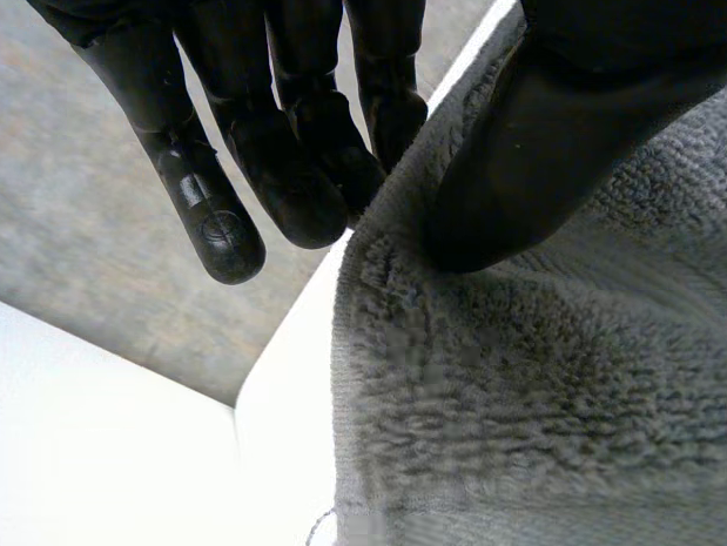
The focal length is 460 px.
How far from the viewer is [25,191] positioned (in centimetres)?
55.9

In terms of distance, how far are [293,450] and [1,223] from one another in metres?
0.45

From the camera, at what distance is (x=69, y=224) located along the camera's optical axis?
581 mm

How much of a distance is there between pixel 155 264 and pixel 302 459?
351 mm

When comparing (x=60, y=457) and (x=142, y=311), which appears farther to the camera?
(x=142, y=311)

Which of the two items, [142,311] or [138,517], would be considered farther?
[142,311]

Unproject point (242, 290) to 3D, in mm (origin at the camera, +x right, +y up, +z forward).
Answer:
(-175, -25, 670)

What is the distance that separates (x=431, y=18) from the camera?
0.67m

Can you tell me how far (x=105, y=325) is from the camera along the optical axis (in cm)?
62.0

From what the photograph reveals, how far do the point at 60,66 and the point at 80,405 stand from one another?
0.39m

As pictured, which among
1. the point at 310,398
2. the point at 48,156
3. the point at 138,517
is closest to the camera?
the point at 138,517

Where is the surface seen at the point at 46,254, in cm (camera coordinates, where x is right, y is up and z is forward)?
(-39.9, 2.4, 58.0)

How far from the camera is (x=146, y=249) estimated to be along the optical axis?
0.62 m

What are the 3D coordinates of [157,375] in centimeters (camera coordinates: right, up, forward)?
(-28.2, -14.0, 63.3)

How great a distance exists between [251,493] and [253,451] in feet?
0.20

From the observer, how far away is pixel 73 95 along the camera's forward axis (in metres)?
0.55

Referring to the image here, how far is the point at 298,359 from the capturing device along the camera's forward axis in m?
0.56

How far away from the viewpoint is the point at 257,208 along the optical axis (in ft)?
2.13

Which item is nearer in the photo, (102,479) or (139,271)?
(102,479)

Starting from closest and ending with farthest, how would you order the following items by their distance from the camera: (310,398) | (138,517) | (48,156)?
(138,517) < (310,398) < (48,156)

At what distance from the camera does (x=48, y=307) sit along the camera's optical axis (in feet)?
1.95

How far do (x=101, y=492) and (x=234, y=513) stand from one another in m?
0.12

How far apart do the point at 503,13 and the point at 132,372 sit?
0.70m
